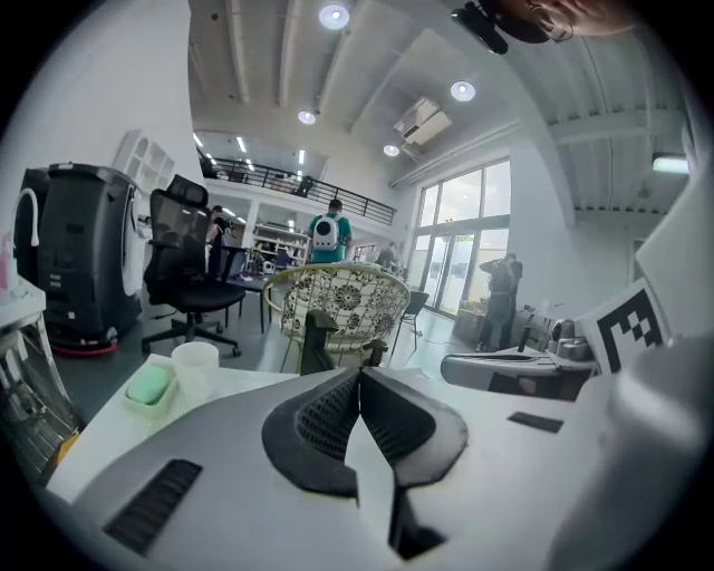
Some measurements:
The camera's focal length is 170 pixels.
How far away does the spot at pixel (x=336, y=264) sit from the point where this was shot (m)? Answer: 0.40 m
Verify: the spot at pixel (x=286, y=145) has smaller depth from the camera than the spot at pixel (x=358, y=180). Answer: yes
Please report the distance between the lens and the spot at pixel (x=397, y=152). Give it in m. Answer: 4.51 m
For the log: distance between the spot at pixel (x=389, y=276) and the spot at pixel (x=397, y=152) (m)? Answer: 6.01 m
In terms of depth, which comes first from the camera: the spot at pixel (x=315, y=192) or the spot at pixel (x=451, y=171)? Answer: the spot at pixel (x=451, y=171)
the depth at the spot at pixel (x=389, y=276) (m)? Answer: 0.45 m
